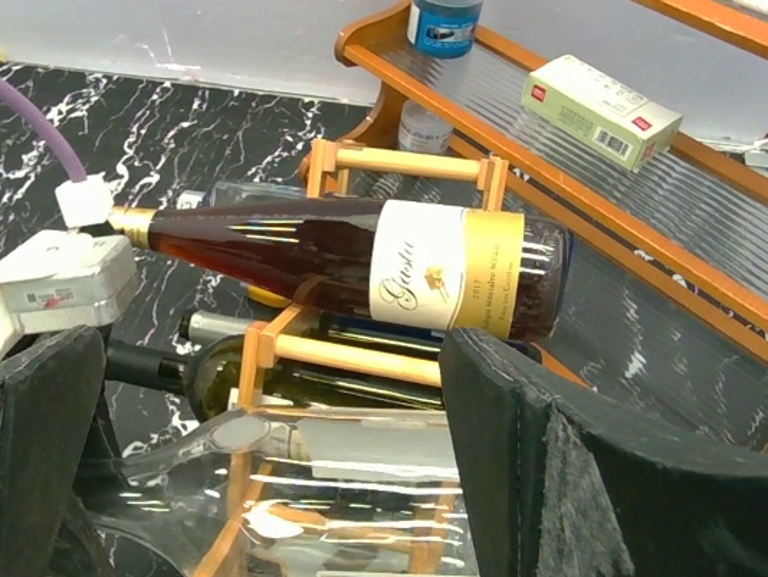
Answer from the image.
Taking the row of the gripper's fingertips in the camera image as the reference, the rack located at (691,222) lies above it.
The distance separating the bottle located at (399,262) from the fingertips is 21.2 cm.
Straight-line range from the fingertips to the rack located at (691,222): 43.0 cm.
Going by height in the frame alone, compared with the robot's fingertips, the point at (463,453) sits lower.
